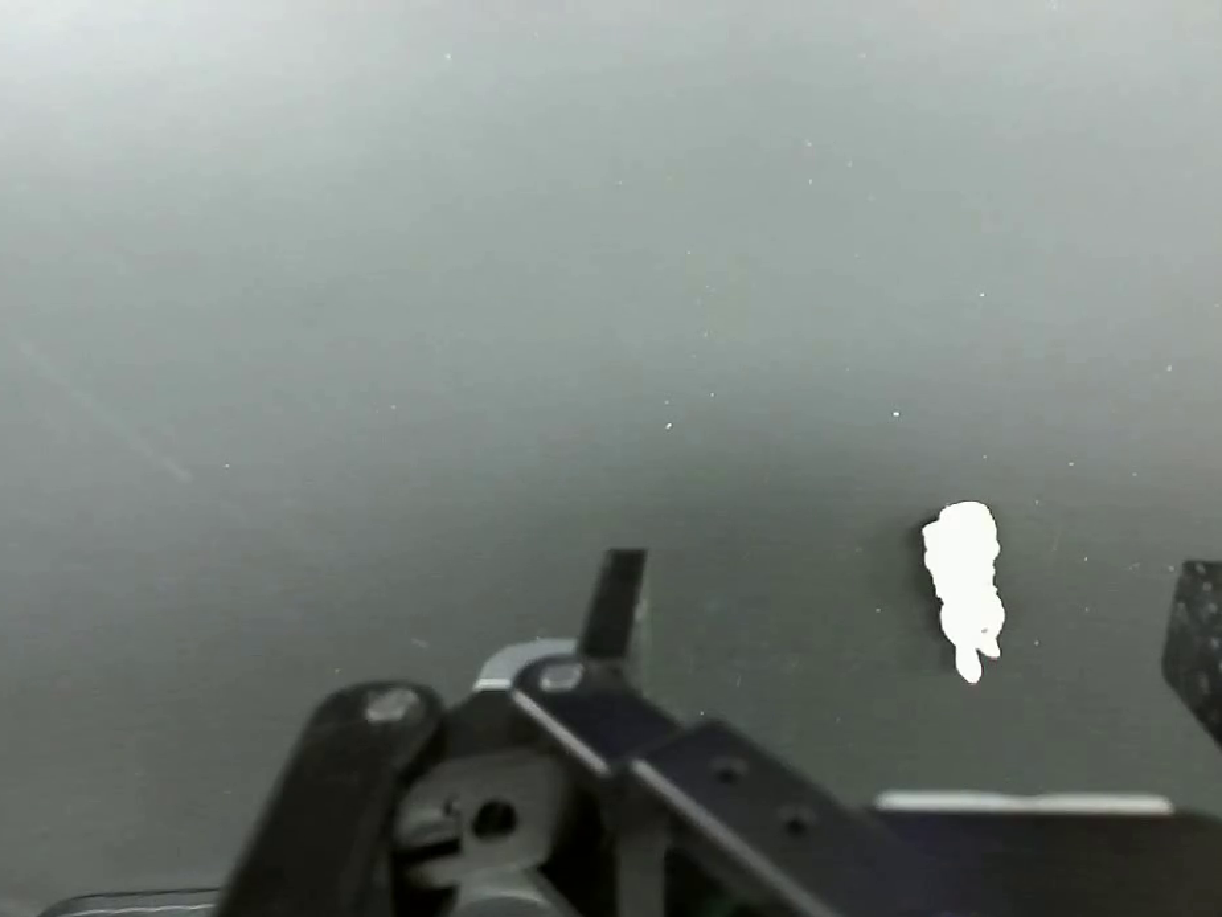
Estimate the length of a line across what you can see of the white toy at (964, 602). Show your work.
Real size ≈ 10.1 cm
Endpoints: (958, 502), (970, 682)
Size in pixels = √((970 − 958)² + (682 − 502)²) = 180 px
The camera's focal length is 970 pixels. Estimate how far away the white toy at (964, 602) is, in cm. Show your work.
Depth = focal length × real size / size in pixels = 970 × 10.1 / 180 = 54.4 cm
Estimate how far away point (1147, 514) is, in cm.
53.6
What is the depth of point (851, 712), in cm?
57.4
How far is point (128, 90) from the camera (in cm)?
45.7
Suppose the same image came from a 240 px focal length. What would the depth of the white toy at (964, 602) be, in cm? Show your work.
Depth = focal length × real size / size in pixels = 240 × 10.1 / 180 = 13.5 cm
